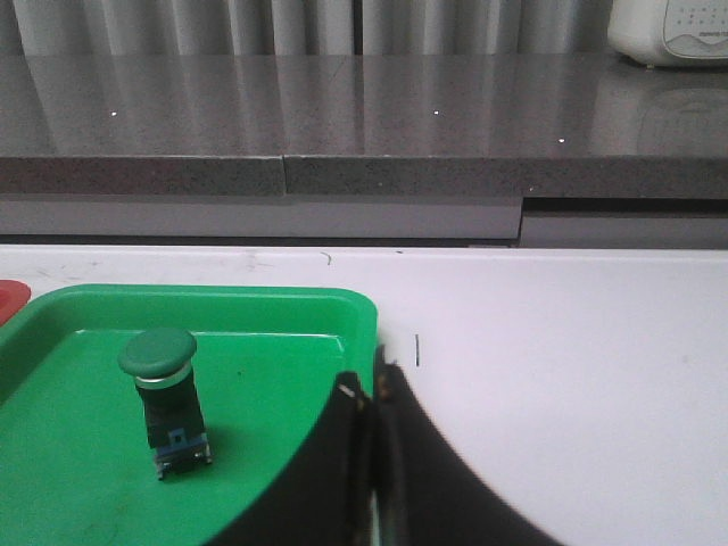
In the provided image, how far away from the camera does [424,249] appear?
1.817 feet

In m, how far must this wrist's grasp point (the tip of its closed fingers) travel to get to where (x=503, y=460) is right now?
0.231

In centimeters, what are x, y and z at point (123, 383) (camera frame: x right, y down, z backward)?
(-16.0, 8.3, -38.0)

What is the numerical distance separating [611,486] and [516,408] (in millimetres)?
69

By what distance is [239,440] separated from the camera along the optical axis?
1.094 ft

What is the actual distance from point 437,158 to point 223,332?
0.789 ft

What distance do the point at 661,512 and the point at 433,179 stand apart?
317mm

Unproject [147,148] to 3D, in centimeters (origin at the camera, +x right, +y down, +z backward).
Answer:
(-20.6, -10.8, -54.4)

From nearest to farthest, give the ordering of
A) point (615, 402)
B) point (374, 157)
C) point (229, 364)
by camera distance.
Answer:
point (615, 402)
point (229, 364)
point (374, 157)

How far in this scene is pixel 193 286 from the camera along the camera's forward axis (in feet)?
1.430

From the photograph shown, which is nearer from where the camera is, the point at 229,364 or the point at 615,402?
the point at 615,402

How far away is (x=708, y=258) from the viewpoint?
1.720ft

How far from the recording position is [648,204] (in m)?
0.530

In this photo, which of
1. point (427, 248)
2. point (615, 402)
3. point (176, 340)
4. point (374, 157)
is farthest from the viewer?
point (427, 248)

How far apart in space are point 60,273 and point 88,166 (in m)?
0.103

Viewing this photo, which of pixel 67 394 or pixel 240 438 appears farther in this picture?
pixel 67 394

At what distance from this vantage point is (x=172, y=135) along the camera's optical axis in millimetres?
578

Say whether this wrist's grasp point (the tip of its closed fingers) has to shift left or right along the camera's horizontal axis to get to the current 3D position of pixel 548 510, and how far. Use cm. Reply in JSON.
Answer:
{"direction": "right", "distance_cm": 9.3}

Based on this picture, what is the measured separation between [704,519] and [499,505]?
0.283 meters

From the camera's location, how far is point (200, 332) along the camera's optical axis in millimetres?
431

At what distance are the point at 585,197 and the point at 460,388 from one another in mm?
258

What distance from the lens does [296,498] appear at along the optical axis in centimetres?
7.0

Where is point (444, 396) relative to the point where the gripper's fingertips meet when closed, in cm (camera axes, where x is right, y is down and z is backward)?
(5.2, 5.7, -25.0)

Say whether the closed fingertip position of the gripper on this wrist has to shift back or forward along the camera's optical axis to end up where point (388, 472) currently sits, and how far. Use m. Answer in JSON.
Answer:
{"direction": "back", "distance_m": 0.037}

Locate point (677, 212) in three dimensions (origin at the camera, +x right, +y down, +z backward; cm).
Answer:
(29.7, -4.5, -53.1)

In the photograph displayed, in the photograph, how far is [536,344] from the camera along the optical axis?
415mm

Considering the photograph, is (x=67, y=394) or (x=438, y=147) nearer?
(x=67, y=394)
